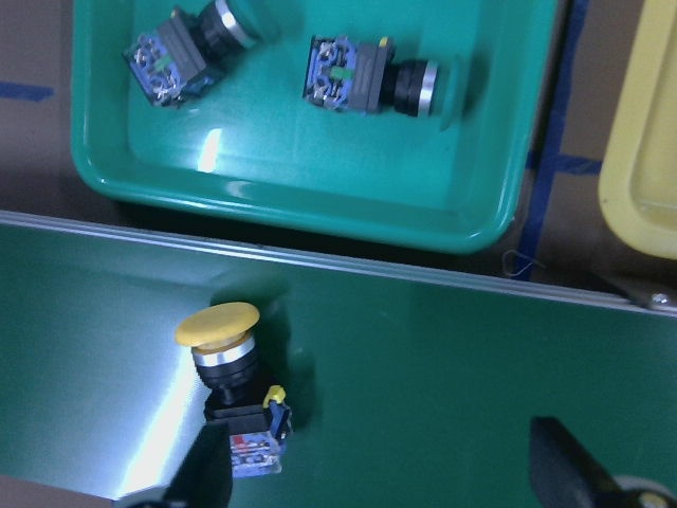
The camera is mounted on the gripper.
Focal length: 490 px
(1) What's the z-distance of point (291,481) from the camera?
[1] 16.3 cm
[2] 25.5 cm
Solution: 2
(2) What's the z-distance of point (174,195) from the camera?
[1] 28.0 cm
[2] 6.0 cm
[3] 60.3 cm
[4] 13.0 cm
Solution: 1
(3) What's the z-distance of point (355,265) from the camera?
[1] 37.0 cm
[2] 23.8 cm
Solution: 2
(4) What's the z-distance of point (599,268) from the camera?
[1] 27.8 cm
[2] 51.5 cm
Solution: 1
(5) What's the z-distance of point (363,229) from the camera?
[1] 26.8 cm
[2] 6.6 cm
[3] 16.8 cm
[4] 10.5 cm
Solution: 1
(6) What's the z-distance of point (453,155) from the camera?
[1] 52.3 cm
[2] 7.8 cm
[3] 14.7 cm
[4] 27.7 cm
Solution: 4
